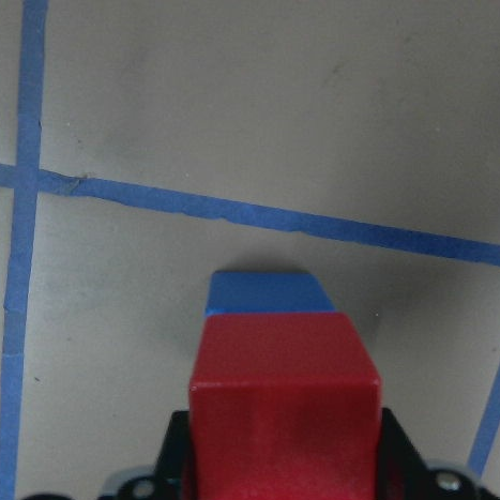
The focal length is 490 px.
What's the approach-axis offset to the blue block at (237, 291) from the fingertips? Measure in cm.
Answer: 4.6 cm
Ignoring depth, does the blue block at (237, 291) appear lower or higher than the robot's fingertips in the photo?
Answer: higher
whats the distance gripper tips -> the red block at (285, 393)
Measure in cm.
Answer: 4.3 cm
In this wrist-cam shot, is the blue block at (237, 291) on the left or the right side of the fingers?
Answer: left
